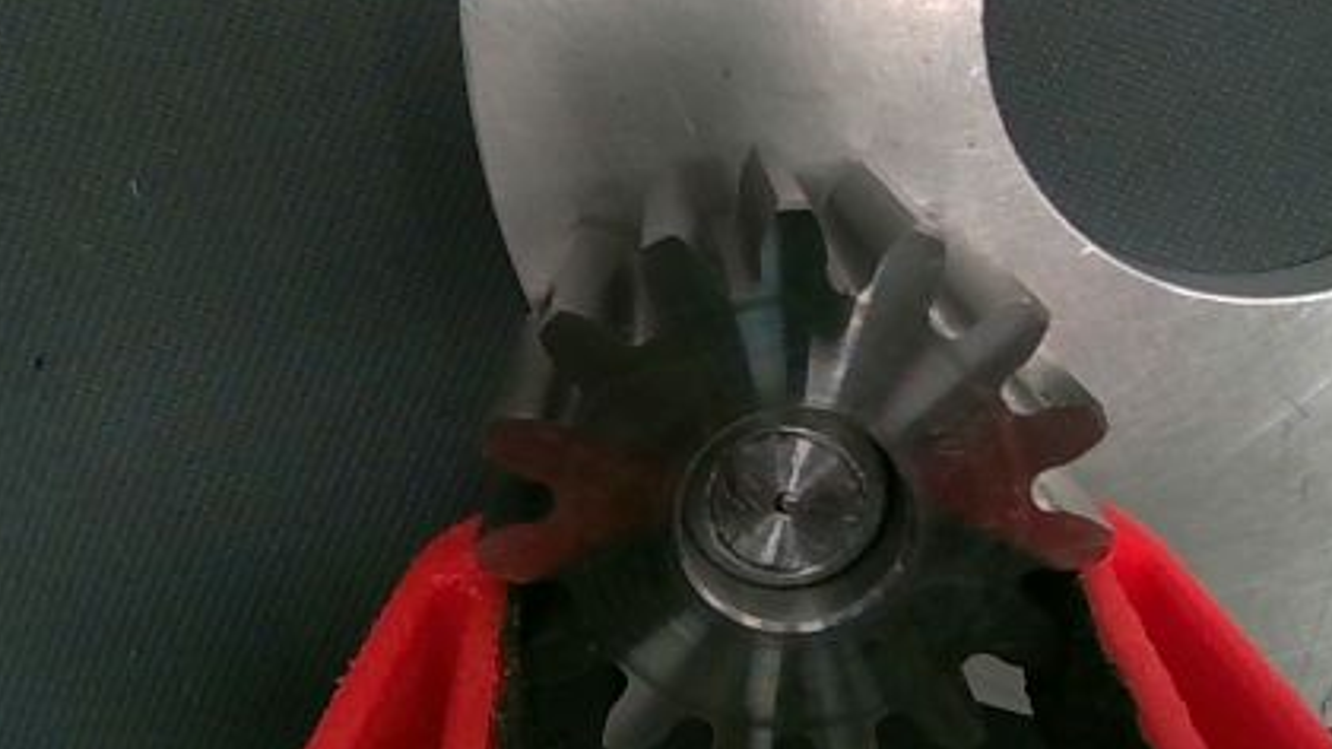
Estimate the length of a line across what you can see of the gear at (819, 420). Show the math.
Actual size ≈ 4.1 cm
Endpoints: (606, 744), (938, 240)
Size in the image = √((938 - 606)² + (744 - 240)²) = 604 px
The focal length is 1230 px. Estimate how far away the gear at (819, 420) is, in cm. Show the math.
Depth = focal length × actual size / size in the image = 1230 × 4.1 / 604 = 8.3 cm
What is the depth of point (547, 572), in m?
0.08
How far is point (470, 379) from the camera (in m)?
0.12
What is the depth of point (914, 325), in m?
0.08
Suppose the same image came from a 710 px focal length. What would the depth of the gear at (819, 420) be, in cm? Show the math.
Depth = focal length × actual size / size in the image = 710 × 4.1 / 604 = 4.8 cm
